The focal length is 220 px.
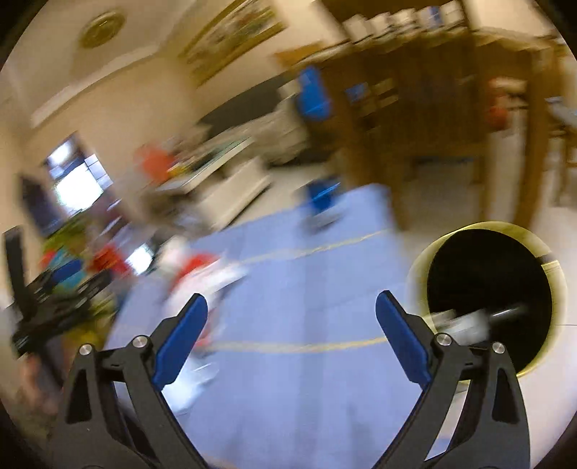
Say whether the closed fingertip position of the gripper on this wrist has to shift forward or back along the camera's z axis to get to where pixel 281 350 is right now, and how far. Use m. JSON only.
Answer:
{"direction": "forward", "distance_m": 0.096}

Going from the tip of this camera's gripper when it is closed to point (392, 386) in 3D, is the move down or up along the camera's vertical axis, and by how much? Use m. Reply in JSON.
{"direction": "down", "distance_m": 0.102}

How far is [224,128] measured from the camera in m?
2.784

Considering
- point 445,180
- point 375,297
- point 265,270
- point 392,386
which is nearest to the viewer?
point 392,386

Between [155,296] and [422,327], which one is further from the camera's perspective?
[155,296]

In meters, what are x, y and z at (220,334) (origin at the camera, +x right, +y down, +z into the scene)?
(-0.097, 0.141, 0.272)

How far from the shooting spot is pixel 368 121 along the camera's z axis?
0.754 metres

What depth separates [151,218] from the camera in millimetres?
2862

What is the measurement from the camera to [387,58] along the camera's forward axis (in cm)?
42.2

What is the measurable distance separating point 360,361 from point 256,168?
62.64 inches

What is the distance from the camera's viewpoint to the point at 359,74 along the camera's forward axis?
0.526 metres

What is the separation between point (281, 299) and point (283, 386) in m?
0.118

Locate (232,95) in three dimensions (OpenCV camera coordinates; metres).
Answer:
(-0.816, -1.912, 2.581)

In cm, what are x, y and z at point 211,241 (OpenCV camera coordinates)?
(-18.1, 2.0, 48.3)

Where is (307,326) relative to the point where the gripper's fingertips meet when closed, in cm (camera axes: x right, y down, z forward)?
(1.8, 7.1, 10.9)

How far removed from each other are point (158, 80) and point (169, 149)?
131.6 centimetres

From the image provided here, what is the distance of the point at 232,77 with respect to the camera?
7.750ft

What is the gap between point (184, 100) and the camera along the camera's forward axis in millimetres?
2982

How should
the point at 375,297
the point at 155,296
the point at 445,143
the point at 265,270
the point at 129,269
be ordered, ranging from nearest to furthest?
1. the point at 375,297
2. the point at 265,270
3. the point at 155,296
4. the point at 445,143
5. the point at 129,269

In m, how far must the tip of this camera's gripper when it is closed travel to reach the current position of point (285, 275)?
0.186

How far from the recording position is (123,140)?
2.400m

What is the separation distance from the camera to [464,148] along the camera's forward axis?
474mm

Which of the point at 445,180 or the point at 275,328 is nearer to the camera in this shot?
the point at 275,328

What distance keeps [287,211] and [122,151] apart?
341.8 centimetres

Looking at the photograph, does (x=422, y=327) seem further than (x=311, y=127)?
No

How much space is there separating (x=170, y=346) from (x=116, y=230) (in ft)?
14.548

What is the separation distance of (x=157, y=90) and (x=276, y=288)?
396.7 centimetres
